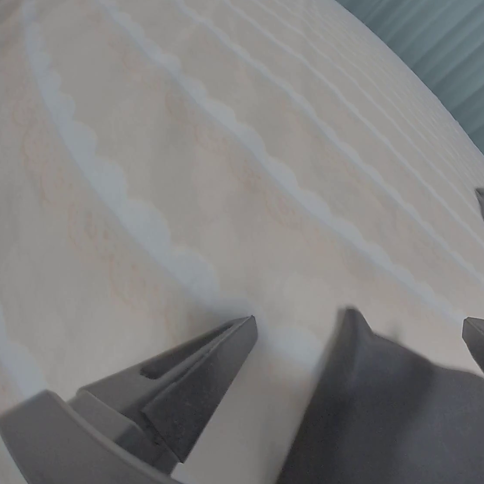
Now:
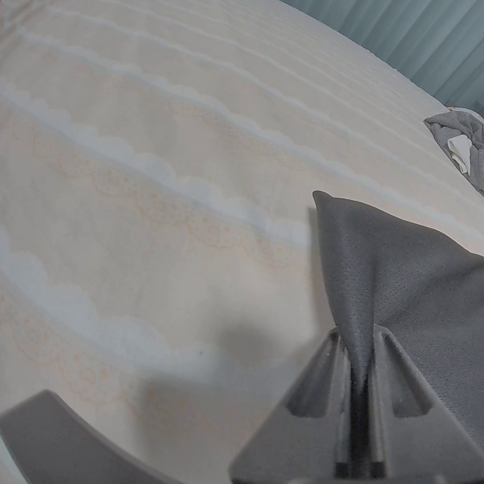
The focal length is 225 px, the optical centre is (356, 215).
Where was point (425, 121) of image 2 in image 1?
[477, 190]
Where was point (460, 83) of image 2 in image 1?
out of view
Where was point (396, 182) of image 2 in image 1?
[433, 276]
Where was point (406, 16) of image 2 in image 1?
[480, 70]
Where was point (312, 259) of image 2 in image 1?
[307, 387]
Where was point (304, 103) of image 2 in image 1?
[357, 155]
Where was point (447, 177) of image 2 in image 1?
out of view
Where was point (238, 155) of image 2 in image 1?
[257, 223]
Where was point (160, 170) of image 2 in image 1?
[152, 228]
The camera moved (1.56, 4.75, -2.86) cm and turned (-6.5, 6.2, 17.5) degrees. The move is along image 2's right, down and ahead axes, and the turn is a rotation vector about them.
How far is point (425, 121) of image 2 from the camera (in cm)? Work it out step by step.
Match in image 1: (477, 190)
Lens distortion: too large to triangulate
Depth ~ 51.5 cm
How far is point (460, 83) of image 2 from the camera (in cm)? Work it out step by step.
Match in image 1: out of view, so can't triangulate
Depth ~ 135.9 cm
